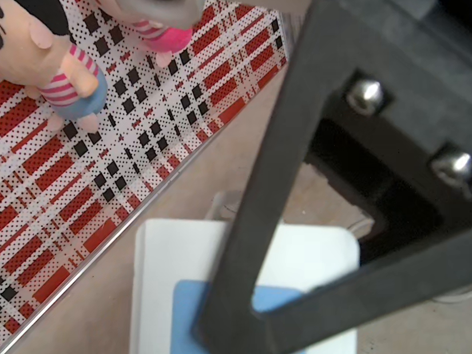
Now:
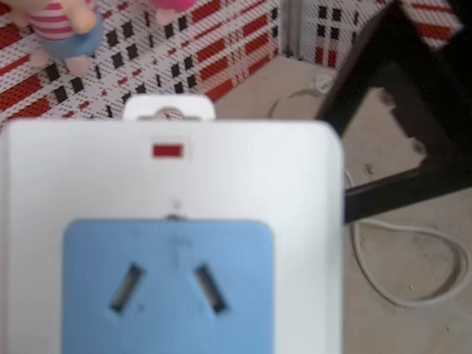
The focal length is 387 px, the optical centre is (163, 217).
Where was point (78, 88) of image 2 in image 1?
[95, 139]
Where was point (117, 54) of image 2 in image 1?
[127, 100]
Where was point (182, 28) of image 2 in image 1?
[185, 61]
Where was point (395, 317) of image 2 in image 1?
[437, 315]
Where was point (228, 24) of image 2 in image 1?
[230, 47]
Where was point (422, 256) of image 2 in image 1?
hidden
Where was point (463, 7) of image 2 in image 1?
moved
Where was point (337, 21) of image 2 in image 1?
hidden
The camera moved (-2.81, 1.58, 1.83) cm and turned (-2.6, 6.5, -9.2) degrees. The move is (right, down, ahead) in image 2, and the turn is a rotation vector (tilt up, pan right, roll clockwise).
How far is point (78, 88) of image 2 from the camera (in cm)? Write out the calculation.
Match in image 1: (95, 139)
Lens distortion: small, but non-square pixels can throw off triangulation
Depth ≈ 60.6 cm
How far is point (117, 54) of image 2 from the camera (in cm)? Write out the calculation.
Match in image 1: (127, 100)
Lens distortion: small, but non-square pixels can throw off triangulation
Depth ≈ 62.4 cm
